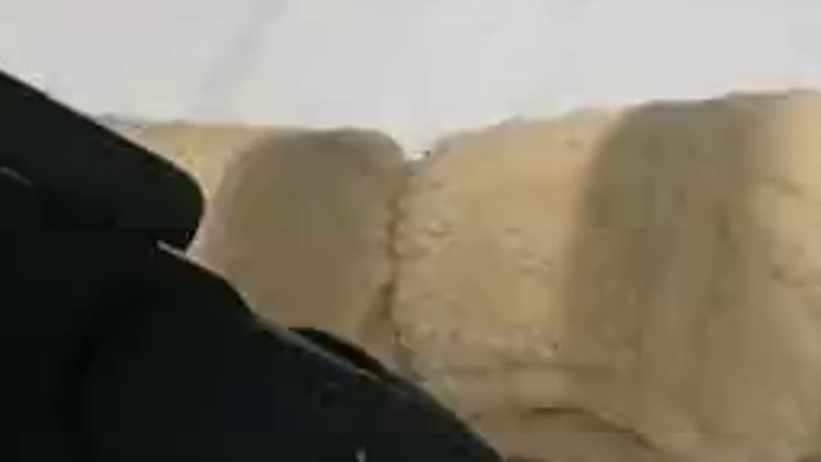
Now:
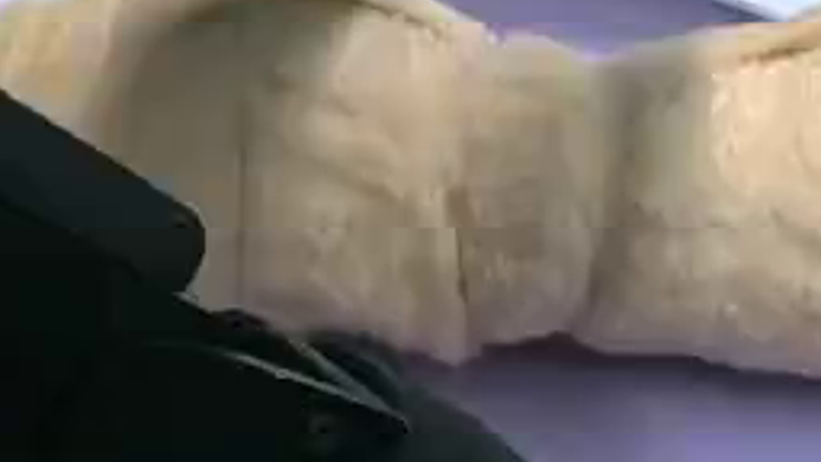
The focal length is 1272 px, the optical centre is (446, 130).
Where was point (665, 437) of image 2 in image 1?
out of view
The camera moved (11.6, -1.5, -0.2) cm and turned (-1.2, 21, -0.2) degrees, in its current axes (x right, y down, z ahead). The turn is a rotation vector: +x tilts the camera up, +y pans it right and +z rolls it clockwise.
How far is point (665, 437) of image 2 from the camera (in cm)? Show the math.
Same point in image 1: out of view, so can't triangulate
Depth by eye ≈ 22.3 cm
